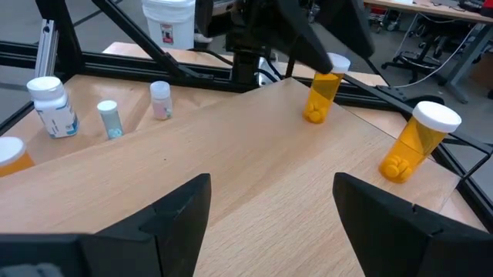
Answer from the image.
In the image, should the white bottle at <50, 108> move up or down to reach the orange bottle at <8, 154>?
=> down
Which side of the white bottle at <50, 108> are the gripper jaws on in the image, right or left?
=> right
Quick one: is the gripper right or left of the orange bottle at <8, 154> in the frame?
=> right
